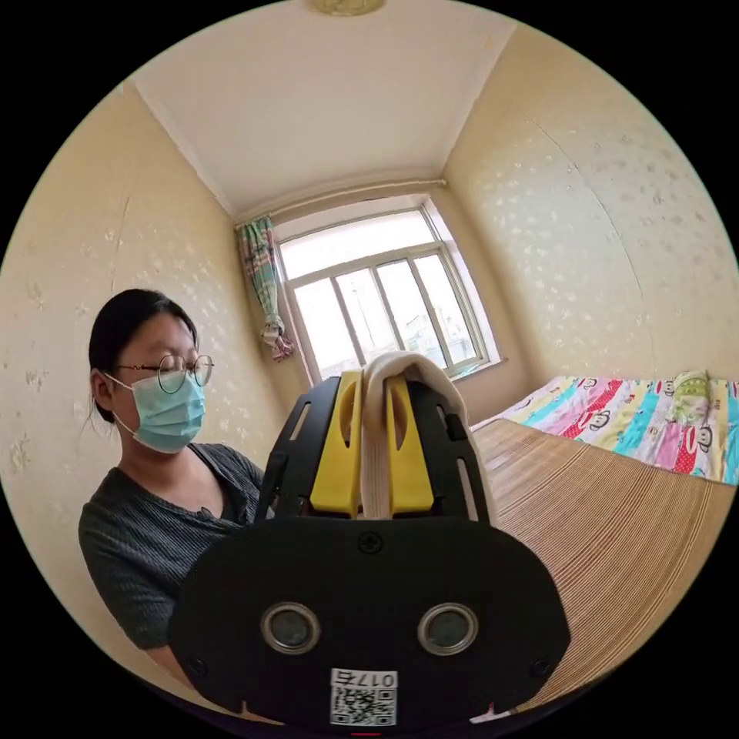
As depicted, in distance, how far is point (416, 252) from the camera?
2043 mm

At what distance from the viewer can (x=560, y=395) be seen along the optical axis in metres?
1.186

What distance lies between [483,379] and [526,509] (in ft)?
4.841

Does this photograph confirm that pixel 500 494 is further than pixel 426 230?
No

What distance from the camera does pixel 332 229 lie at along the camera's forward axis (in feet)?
6.609

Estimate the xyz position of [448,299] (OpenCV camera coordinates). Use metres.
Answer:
(0.840, -0.815, 2.075)

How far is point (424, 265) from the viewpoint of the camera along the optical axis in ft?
6.813

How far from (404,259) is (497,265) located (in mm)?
978

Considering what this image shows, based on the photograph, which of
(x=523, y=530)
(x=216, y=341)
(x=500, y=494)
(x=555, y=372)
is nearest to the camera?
(x=523, y=530)

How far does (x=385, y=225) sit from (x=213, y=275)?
6.075ft

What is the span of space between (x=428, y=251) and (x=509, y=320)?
113.9 centimetres

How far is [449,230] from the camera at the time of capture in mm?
1853

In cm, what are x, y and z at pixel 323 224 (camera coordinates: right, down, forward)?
(-48.3, -165.7, 195.3)

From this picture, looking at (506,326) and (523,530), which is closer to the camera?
(523,530)

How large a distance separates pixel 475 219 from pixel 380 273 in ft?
3.960

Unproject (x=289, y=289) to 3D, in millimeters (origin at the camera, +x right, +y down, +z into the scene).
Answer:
(-786, -870, 1943)

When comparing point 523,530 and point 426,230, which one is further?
point 426,230

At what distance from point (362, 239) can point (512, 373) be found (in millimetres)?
2092

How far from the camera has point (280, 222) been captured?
5.549 feet

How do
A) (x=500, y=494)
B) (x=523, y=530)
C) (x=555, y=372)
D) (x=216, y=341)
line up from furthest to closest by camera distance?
(x=555, y=372) > (x=216, y=341) > (x=500, y=494) > (x=523, y=530)

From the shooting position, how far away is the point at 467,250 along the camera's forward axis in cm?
186.7

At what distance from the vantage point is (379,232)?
205.0 centimetres

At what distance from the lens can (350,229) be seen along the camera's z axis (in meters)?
2.031
